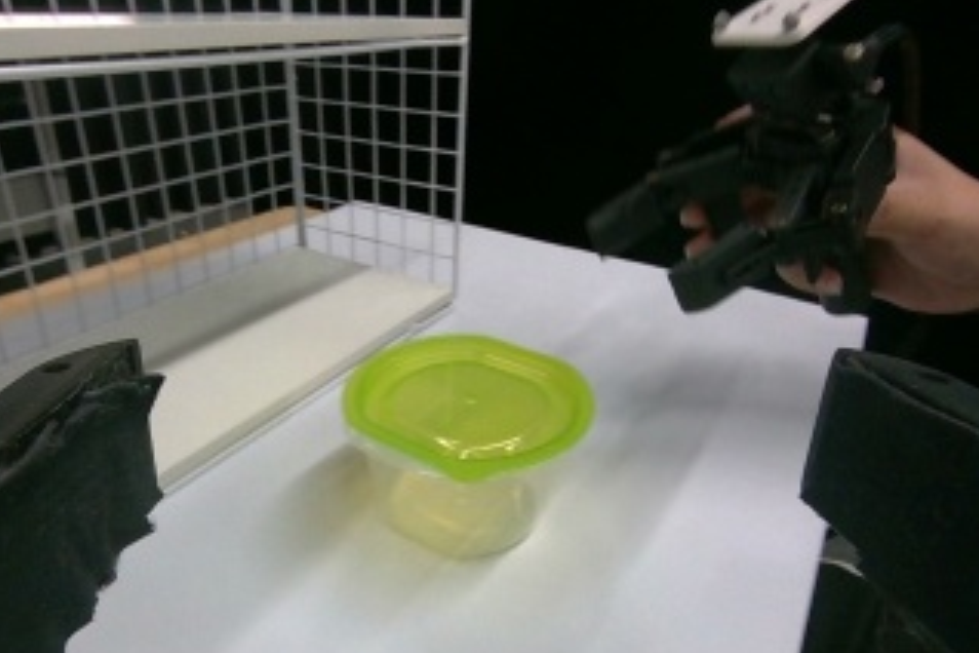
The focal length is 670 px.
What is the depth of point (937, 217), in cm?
30.0
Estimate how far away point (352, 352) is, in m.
0.418
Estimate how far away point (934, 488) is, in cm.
7.1
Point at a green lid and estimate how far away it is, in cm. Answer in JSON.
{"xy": [463, 398], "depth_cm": 30.1}
